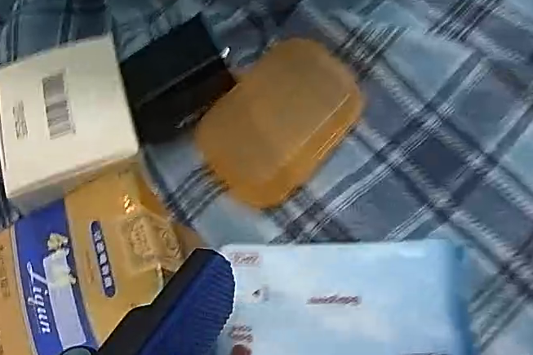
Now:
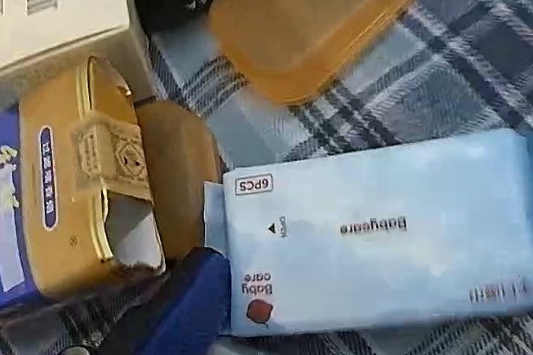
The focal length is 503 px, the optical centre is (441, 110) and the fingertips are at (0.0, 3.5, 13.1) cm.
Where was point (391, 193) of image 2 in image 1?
[347, 277]
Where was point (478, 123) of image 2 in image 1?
[413, 222]
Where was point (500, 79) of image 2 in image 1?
[431, 184]
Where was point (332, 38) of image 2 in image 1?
[297, 154]
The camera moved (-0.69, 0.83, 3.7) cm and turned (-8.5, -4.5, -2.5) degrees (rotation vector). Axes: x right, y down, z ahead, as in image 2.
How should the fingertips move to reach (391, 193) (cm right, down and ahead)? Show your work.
Same point in image 1: (347, 277)
Lens distortion: small
Without the rotation = (347, 277) rotated by (8.5, 4.5, 2.5) degrees = (385, 193)
Shift in x = 385 − 391 = -6 px, too small to triangulate
Depth by eye ≈ 11.1 cm
Right of the camera = (x − centre x) × depth ÷ focal length = (391 − 441) × 11.1 ÷ 503 = -1.1 cm
Down from the camera = (y − centre y) × depth ÷ focal length = (193 − 110) × 11.1 ÷ 503 = 1.8 cm
From the fingertips = (right, down, depth) − fingertips = (-1.1, 1.8, 11.1) − (0.0, 3.5, 13.1) = (-1.1, -1.7, -2.0) cm
Is that point where the fingertips would close? no
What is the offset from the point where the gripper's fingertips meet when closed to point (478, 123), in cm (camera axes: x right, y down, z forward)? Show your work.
Same point in image 1: (413, 222)
Lens distortion: small
Without the rotation = (413, 222) rotated by (8.5, 4.5, 2.5) degrees = (450, 145)
Shift in x = 450 − 478 = -28 px
Pixels from centre = 450 − 441 = 9 px
Depth = (focal length × move right − pixels from centre × move ahead) ÷ shift = (503 × (-0.69) − 9 × 3.7) ÷ (-28) = (-347.07 − 33.3) ÷ (-28) = -380.37 ÷ (-28) = 13.6 cm
Right of the camera = (x − centre x) × depth ÷ focal length = (478 − 441) × 13.6 ÷ 503 = 1.0 cm
Down from the camera = (y − centre y) × depth ÷ focal length = (123 − 110) × 13.6 ÷ 503 = 0.4 cm
From the fingertips = (right, down, depth) − fingertips = (1.0, 0.4, 13.6) − (0.0, 3.5, 13.1) = (1.0, -3.1, 0.5) cm
Is that point where the fingertips would close? no
